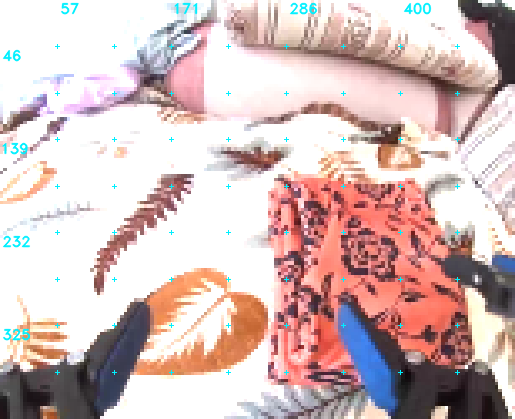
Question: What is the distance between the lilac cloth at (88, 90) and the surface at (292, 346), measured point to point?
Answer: 57.3cm

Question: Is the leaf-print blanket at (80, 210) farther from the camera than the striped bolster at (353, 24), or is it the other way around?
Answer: The striped bolster is further away.

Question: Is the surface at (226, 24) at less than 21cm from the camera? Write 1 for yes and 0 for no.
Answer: 0

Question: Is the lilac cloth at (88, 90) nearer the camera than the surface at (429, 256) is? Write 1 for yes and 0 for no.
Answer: 0

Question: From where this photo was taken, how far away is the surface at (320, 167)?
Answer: About 43.9cm.

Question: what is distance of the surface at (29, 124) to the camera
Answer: Roughly 44.3cm from the viewpoint.

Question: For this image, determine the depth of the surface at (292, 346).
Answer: Around 18.2cm.

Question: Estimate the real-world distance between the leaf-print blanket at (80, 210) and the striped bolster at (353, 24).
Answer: I get 57.3cm.

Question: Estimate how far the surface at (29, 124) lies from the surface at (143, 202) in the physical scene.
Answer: ~46.4cm

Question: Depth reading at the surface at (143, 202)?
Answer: 33.3cm from the camera.

